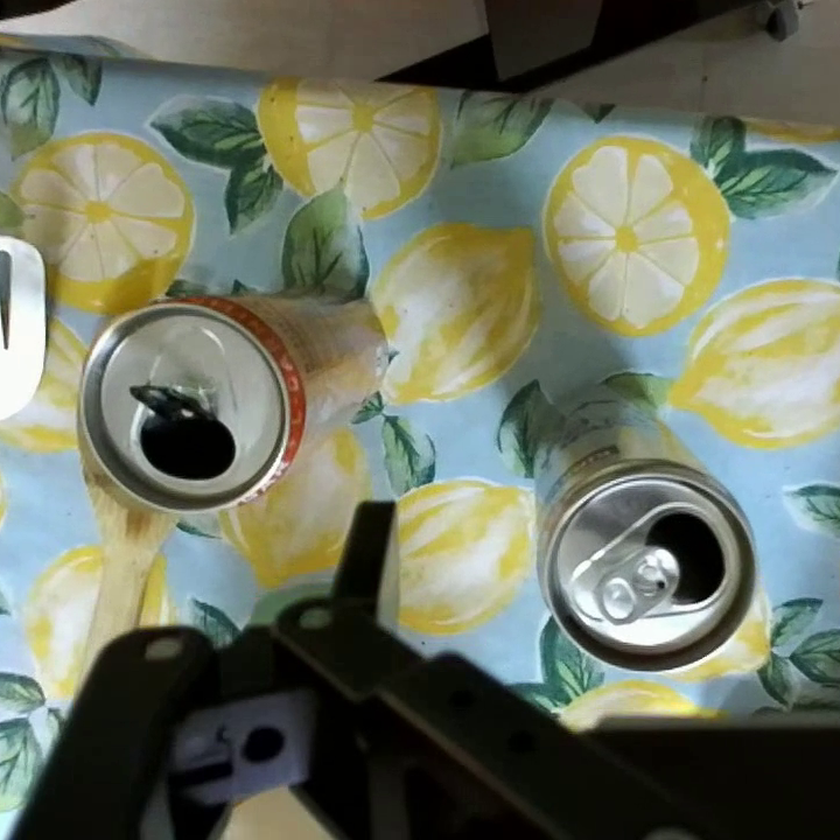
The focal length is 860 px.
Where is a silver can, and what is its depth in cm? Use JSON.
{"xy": [644, 532], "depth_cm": 21.6}
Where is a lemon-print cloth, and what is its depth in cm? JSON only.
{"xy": [816, 287], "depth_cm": 35.1}
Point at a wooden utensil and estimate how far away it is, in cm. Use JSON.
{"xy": [135, 529], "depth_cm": 37.8}
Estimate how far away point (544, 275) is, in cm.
35.6
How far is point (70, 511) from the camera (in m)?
0.39
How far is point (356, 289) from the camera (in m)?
0.36
